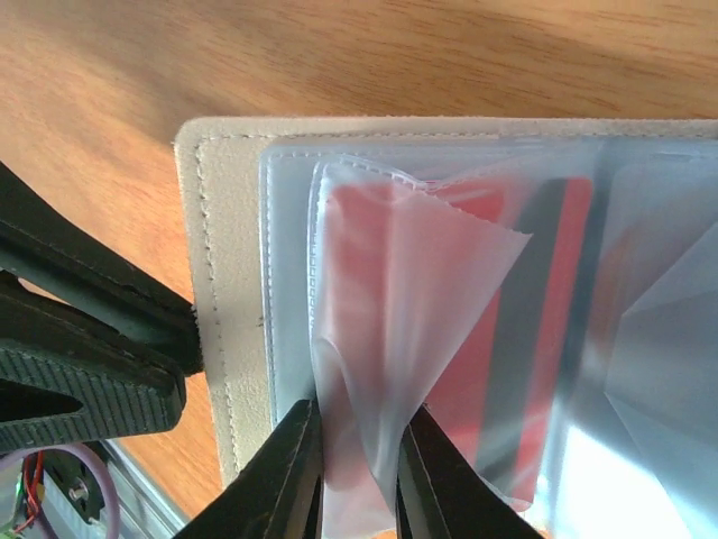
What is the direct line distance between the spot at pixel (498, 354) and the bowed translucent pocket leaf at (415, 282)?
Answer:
3.0 cm
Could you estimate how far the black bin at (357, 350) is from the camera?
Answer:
I don't see any black bin in this image.
